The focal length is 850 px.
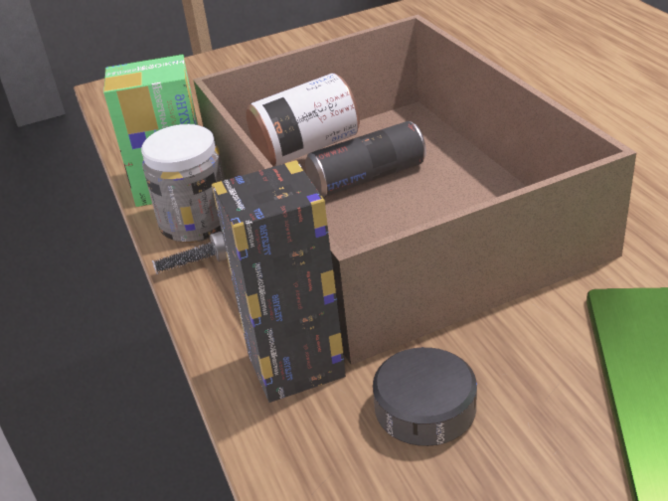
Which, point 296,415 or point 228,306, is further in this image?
point 228,306

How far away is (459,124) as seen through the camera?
3.469ft

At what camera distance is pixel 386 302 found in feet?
2.447

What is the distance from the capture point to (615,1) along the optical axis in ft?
4.411

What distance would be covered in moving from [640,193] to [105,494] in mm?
1336

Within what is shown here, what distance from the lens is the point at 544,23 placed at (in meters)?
1.306

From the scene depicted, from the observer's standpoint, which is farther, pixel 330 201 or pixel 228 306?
pixel 330 201

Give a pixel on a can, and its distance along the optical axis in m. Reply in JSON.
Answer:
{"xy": [366, 158], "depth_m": 0.962}

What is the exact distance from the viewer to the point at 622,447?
0.660 metres

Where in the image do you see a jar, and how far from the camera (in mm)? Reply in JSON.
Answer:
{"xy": [183, 181], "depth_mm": 886}

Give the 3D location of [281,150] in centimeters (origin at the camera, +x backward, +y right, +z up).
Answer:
(-92.4, -5.7, 10.8)

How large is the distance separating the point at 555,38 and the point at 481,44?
4.20 inches

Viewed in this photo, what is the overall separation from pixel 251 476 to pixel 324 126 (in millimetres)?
407

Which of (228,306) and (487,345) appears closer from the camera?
(487,345)

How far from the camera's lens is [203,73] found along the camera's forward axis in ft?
4.212

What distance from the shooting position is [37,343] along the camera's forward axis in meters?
2.219

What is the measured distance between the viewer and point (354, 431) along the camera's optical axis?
708 mm

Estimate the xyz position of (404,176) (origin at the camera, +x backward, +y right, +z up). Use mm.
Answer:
(-1001, 82, 87)

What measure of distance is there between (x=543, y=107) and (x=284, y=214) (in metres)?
0.370

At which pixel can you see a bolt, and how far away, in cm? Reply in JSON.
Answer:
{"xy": [194, 254], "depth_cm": 89.1}
